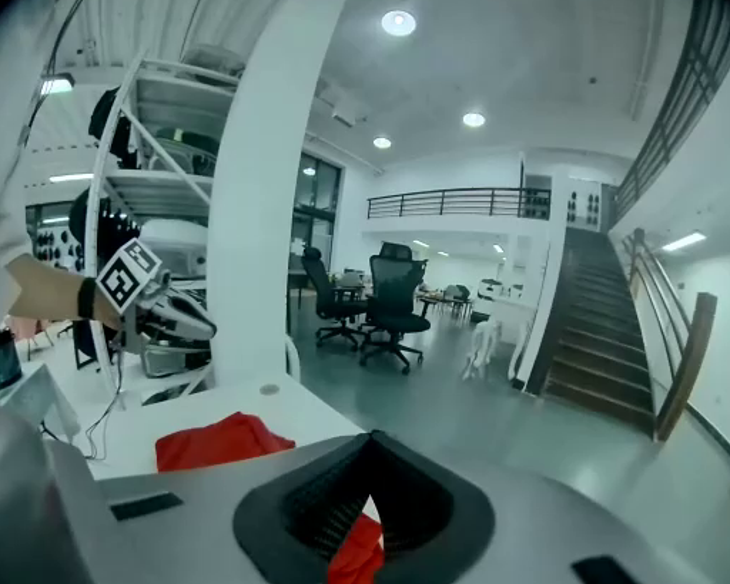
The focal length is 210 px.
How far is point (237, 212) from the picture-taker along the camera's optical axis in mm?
660

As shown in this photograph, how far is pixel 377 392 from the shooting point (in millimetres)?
1497

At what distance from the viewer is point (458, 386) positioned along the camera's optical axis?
164.8cm

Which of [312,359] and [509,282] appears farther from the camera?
[509,282]

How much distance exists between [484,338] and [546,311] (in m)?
0.708

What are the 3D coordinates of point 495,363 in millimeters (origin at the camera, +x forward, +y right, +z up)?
(2168, 1523, -799)

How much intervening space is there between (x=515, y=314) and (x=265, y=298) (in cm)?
214.4

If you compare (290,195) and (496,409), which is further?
(496,409)

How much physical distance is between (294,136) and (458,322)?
4260 mm

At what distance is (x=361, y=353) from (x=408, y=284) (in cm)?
87.9

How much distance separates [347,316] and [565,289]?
2084mm

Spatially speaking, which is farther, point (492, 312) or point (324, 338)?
point (324, 338)

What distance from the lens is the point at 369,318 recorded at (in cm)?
195.6

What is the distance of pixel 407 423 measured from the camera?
1.165 m

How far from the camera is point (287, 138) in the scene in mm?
706

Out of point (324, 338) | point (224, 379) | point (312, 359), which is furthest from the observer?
point (324, 338)

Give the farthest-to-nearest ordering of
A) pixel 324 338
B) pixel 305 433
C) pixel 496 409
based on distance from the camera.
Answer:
1. pixel 324 338
2. pixel 496 409
3. pixel 305 433

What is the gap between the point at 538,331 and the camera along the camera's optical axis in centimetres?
156.7

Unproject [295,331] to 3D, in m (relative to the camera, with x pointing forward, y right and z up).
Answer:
(2.651, -0.885, -0.485)

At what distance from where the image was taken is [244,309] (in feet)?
2.268

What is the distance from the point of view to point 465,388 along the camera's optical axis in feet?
5.346

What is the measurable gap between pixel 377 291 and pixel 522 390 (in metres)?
1.701

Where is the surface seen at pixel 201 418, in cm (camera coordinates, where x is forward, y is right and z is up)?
(39.0, -39.7, -28.5)
